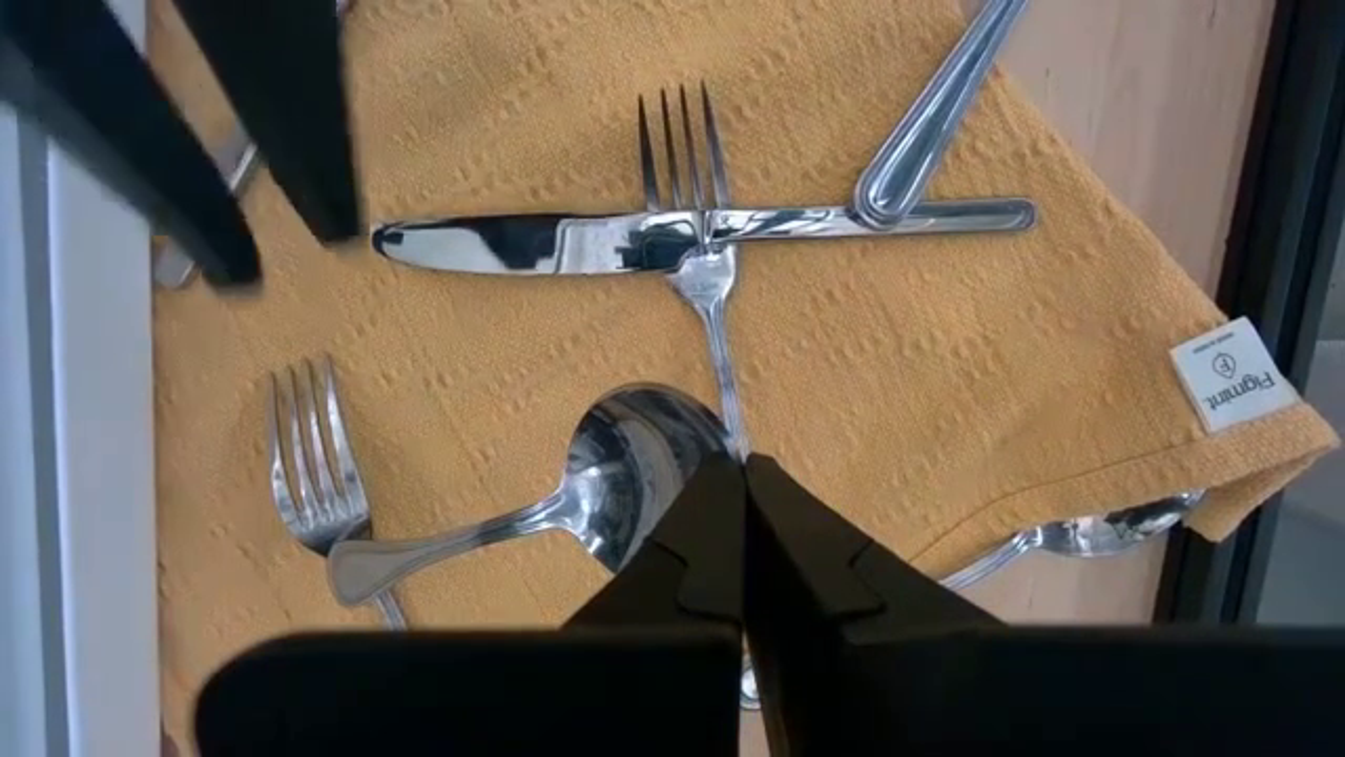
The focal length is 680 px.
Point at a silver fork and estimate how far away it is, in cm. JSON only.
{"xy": [324, 518], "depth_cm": 23.3}
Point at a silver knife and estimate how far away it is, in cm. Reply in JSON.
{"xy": [530, 244], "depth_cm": 22.5}
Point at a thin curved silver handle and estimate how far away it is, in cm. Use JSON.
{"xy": [894, 179], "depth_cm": 22.6}
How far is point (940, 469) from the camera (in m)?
0.238
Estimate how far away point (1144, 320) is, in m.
0.220
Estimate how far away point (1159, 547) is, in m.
0.246
